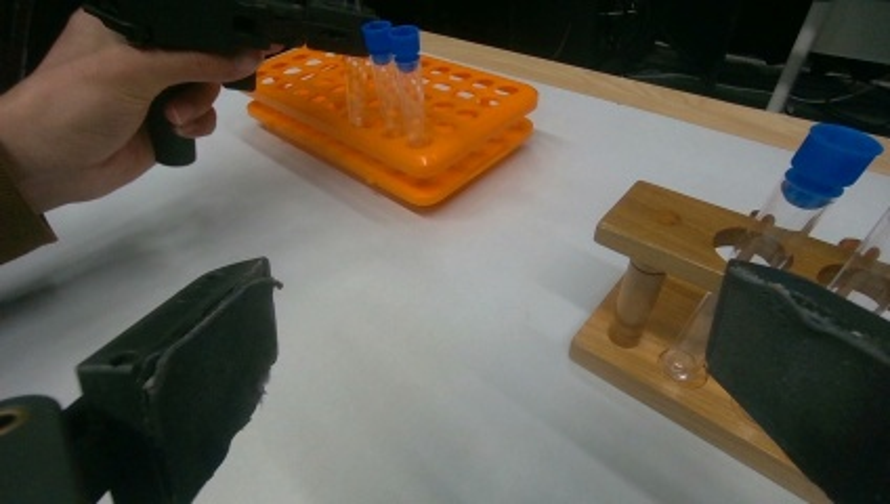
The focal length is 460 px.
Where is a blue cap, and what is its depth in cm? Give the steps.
Pixel: (838, 152)
Edge pixels: (803, 145), (849, 184)
Apparent size = √((849 - 803)² + (184 - 145)²) = 60 px
Physical size ≈ 1.5 cm
Depth = focal length · physical size / apparent size = 460 · 1.5 / 60 = 11.5 cm
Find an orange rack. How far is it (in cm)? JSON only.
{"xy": [477, 103], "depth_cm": 32.2}
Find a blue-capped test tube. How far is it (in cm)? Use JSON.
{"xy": [404, 34], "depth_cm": 24.0}
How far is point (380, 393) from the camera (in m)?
0.214
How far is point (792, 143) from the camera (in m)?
0.371
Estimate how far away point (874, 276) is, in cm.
12.6
